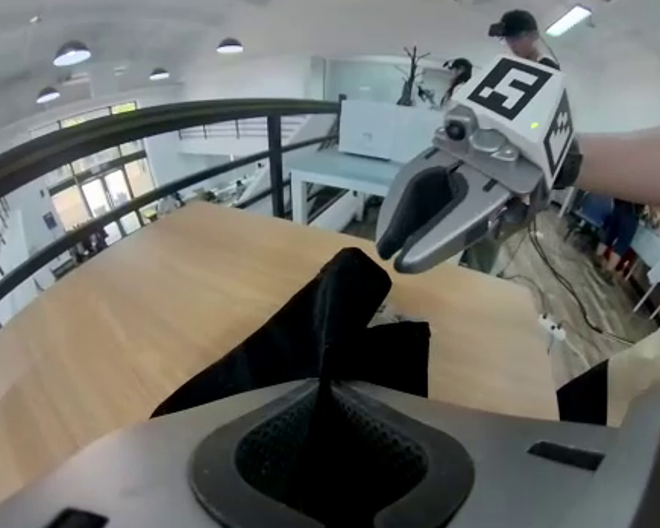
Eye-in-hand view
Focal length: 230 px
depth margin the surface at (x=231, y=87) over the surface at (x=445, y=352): 423 centimetres.
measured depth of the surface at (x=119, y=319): 24 centimetres.
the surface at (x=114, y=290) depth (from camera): 28 centimetres.
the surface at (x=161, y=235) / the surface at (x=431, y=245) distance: 50 centimetres.
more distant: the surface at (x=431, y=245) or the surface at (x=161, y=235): The surface at (x=161, y=235).
